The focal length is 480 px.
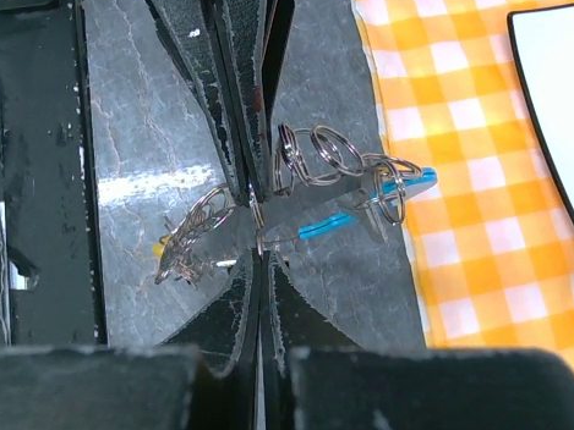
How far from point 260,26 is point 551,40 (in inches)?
13.63

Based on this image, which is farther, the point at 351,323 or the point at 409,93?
the point at 409,93

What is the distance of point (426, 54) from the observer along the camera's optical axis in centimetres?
38.6

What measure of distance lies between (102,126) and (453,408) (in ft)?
1.24

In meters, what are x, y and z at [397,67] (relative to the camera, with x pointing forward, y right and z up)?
(0.382, 0.088, 0.118)

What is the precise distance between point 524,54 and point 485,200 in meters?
0.12

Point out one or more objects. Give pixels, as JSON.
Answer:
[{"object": "turquoise tag", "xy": [415, 182]}, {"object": "keys", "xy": [191, 238]}]

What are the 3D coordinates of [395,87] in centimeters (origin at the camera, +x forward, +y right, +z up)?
(38.0, 8.6, 10.2)

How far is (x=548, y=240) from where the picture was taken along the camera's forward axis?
0.37 meters

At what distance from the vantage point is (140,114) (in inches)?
14.58

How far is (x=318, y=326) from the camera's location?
91mm

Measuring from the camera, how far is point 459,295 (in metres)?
0.35

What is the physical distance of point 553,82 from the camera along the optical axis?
0.38 m

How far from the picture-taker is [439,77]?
0.38 meters

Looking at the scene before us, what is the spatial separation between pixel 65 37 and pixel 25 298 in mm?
209

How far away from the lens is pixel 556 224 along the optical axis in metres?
0.37

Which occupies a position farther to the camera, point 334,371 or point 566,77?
point 566,77

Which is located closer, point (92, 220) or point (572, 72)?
point (92, 220)
